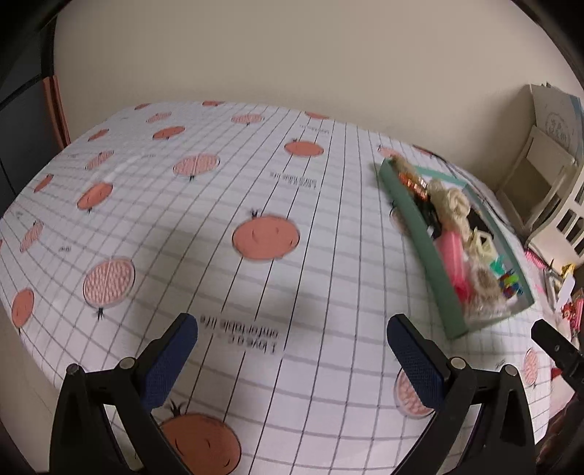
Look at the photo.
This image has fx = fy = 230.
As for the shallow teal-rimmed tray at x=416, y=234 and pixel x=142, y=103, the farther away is pixel x=142, y=103.
